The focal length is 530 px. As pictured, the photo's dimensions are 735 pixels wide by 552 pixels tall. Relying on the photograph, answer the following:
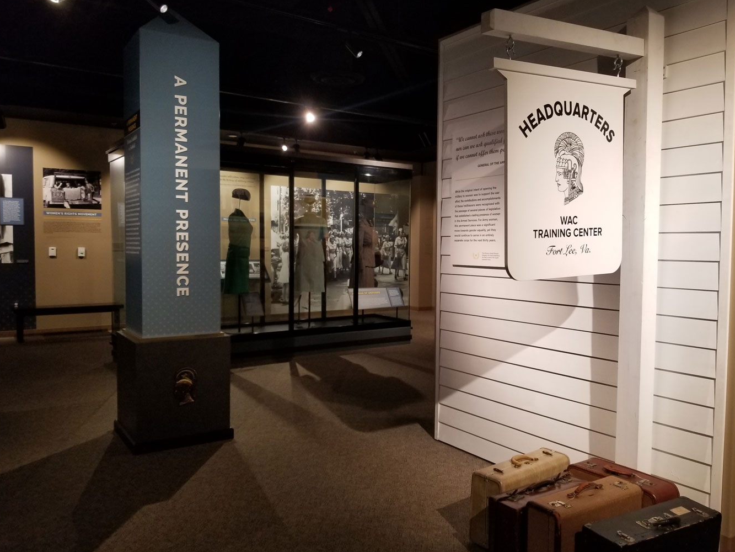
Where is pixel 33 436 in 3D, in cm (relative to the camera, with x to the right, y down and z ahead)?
(-261, 125, 418)

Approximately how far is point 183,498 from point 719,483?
2.83 meters

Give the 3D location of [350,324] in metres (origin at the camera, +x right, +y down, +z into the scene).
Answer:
(-0.28, 0.80, 8.84)

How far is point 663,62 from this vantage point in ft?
8.51

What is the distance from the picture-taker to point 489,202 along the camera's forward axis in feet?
11.5

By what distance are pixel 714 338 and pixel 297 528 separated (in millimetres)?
2272

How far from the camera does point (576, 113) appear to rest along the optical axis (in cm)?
235

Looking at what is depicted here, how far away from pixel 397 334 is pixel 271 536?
6056 millimetres

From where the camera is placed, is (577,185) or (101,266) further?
(101,266)

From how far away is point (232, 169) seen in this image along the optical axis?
7.85 metres

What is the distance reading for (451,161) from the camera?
3.82 metres

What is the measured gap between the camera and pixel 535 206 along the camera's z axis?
7.37ft

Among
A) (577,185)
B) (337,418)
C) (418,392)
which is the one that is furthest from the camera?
(418,392)

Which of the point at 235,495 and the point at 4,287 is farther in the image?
the point at 4,287

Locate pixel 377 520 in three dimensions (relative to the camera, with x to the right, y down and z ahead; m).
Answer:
(0.06, 1.33, 2.92)

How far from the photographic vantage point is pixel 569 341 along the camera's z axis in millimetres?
3152

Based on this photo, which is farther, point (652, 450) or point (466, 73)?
point (466, 73)

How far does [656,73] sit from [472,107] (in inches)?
52.5

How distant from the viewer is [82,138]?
891cm

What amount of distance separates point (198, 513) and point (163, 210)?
2.00 m

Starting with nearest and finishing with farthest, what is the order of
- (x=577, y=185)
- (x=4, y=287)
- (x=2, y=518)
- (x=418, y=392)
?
(x=577, y=185) < (x=2, y=518) < (x=418, y=392) < (x=4, y=287)

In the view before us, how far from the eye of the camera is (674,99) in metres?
2.60

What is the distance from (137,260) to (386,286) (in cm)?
586
